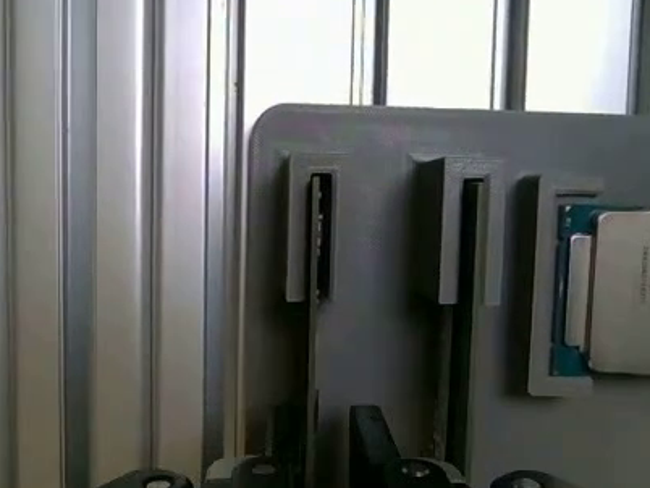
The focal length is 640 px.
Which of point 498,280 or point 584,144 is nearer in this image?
point 498,280

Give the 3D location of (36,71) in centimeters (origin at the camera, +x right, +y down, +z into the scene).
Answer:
(-8.0, -4.8, 17.0)

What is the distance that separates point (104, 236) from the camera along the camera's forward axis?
0.174 metres

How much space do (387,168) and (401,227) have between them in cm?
1.6

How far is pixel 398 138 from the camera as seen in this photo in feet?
0.572

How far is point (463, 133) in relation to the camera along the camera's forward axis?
177 mm

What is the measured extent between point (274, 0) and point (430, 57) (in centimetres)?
4.6

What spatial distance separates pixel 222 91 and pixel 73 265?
6.4cm

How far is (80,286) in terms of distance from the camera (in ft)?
0.573

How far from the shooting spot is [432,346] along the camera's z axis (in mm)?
177

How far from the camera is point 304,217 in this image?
0.153m

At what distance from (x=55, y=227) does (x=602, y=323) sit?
148 mm

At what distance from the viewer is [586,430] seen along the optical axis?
0.184 metres

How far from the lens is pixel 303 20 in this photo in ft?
0.583

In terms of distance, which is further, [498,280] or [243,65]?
[243,65]

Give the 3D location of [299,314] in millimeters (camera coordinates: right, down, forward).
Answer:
(-7, 19, 174)

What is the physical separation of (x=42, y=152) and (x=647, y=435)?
18.8 centimetres

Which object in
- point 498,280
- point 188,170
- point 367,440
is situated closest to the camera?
point 367,440

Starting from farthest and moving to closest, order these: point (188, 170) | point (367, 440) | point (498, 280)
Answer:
1. point (188, 170)
2. point (498, 280)
3. point (367, 440)

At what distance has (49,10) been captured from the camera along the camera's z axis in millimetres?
170

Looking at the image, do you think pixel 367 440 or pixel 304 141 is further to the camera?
pixel 304 141

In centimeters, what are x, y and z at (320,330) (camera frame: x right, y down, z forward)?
(-0.1, 2.4, 17.4)

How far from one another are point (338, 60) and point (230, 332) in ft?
0.269
